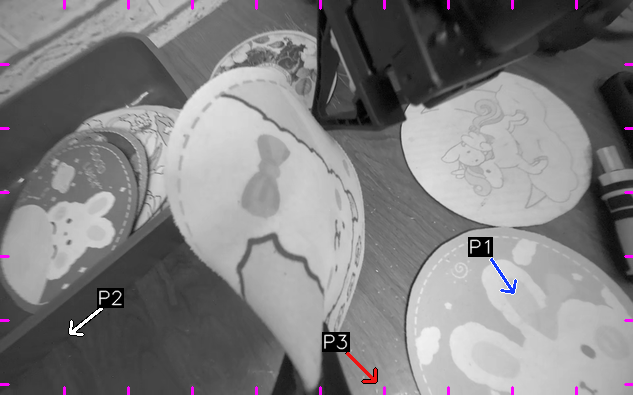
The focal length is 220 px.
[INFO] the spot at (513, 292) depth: 7.3 in
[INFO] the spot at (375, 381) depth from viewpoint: 7.1 in
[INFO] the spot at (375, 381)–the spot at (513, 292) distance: 5.3 in
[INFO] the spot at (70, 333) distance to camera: 8.6 in
